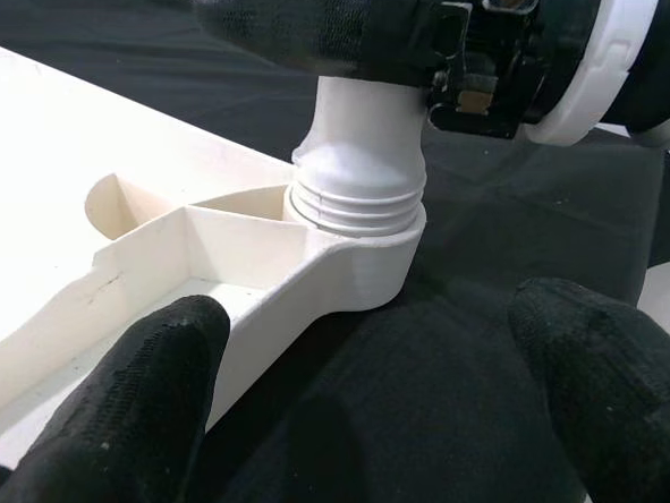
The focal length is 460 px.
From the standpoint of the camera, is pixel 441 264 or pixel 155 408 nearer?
pixel 155 408

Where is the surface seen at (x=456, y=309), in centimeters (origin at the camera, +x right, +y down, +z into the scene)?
(5.3, 2.5, 20.1)

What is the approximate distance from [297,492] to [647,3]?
0.501 feet

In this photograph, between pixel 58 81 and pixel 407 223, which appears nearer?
pixel 407 223

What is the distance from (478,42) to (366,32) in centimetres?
2.8

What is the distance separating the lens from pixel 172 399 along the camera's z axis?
7.2 centimetres

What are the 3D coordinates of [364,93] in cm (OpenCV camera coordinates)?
(0.9, -4.7, 13.6)

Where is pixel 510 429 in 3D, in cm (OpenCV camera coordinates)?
(6.0, 6.1, 15.5)

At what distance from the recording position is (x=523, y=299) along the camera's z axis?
0.096m

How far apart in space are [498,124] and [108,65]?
0.402 metres

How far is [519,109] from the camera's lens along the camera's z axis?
0.125 m

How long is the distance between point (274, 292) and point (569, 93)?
0.097 meters

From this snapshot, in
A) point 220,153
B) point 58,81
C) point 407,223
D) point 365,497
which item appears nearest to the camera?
point 365,497

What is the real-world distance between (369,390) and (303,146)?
0.090 m

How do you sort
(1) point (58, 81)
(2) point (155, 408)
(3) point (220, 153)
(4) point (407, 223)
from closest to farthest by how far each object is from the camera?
(2) point (155, 408) → (4) point (407, 223) → (3) point (220, 153) → (1) point (58, 81)

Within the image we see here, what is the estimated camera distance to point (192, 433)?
7.5cm

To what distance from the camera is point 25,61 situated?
0.297 m

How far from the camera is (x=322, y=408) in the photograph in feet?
0.513

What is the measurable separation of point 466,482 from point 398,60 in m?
0.123

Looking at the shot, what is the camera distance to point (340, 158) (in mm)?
152

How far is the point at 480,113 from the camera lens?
5.03 inches

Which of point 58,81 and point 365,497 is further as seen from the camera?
point 58,81

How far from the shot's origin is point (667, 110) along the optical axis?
124mm
